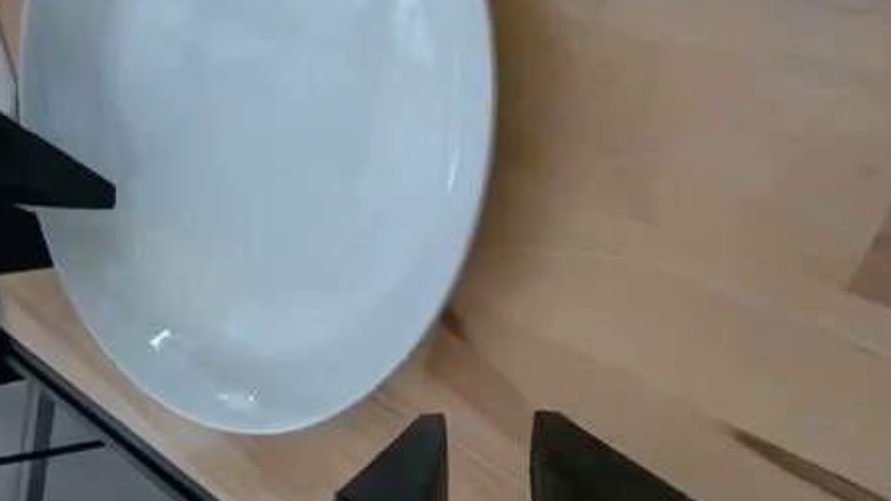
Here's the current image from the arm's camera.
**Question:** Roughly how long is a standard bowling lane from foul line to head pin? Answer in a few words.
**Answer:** About 18 metres (60 feet)

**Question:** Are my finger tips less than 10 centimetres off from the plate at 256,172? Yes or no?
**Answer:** No.

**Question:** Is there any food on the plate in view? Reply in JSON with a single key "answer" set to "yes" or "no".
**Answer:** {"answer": "no"}

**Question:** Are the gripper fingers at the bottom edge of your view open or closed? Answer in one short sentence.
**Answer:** The gripper is open, with a gap between its two fingers.

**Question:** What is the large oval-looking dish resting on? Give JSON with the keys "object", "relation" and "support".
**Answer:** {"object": "white plate", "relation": "on", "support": "wooden tabletop"}

